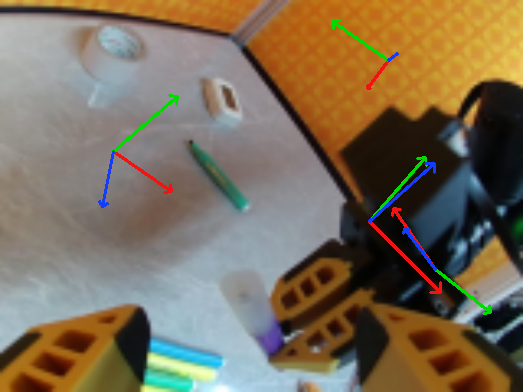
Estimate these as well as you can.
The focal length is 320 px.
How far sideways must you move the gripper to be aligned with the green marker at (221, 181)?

Maybe 0.013 meters left.

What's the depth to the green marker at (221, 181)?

Somewhere near 0.430 meters.

